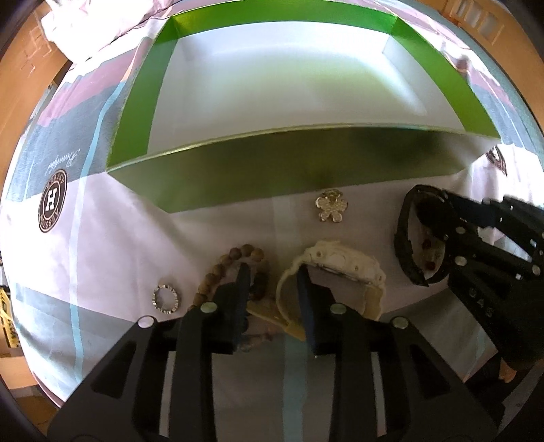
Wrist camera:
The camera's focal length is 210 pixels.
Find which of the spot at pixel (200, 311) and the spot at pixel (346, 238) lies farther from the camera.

the spot at pixel (346, 238)

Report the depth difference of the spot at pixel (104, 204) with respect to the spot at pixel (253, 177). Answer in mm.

33mm

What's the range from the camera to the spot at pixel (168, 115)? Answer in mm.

147mm

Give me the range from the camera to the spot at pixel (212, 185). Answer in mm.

110mm

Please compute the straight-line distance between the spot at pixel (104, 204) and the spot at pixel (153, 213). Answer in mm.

61mm

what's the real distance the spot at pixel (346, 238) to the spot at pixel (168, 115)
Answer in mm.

172mm

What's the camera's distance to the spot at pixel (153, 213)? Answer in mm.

141mm

